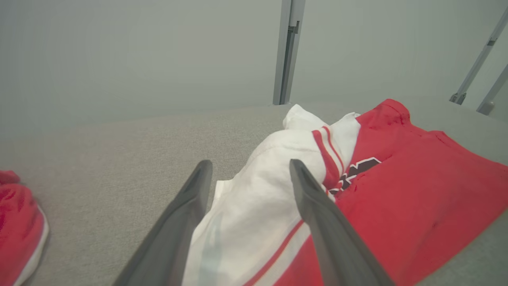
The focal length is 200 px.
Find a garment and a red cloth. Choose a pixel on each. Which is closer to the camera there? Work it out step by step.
Garment: at (251, 234), depth ≈ 11.9 cm
Red cloth: at (422, 199), depth ≈ 16.9 cm
Comparison: 11.9 < 16.9
Closer: garment
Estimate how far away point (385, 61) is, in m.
0.747
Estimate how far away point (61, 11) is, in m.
0.407
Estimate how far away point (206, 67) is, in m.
0.579
